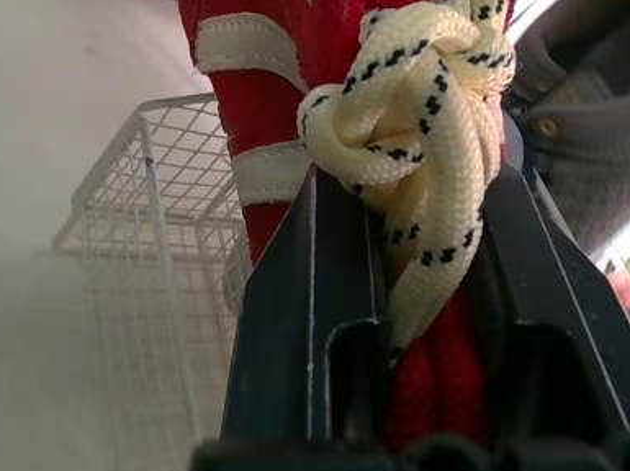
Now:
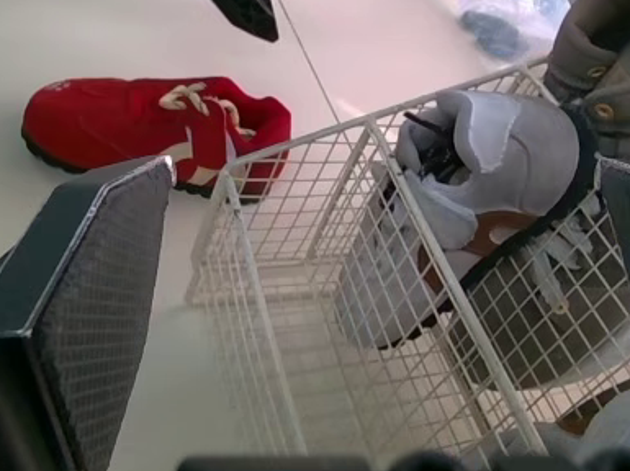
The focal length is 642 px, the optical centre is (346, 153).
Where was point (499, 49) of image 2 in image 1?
hidden
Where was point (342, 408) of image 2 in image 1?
[218, 382]
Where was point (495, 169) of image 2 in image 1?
hidden
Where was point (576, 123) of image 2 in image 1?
[521, 134]
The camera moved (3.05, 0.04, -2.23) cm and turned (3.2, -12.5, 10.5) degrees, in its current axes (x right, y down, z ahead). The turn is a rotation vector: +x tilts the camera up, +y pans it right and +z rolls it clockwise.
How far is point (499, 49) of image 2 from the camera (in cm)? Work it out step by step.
Match in image 1: hidden, so can't triangulate
Depth ≈ 71.1 cm
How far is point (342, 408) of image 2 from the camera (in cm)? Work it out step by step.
Match in image 1: (218, 382)
Lens distortion: small
With the camera's turn undone = (218, 382) rotated by (-3.2, 12.5, -10.5) degrees = (405, 427)
Shift in x = 405 − 342 = 63 px
Pixels from centre = 405 − 346 = 59 px
Depth = (focal length × move right − pixels from centre × move ahead) / shift = (642 × 3.05 − 59 × (-2.23)) / 63 = (1958.1 − (-131.57)) / 63 = 2089.67 / 63 = 33.2 cm
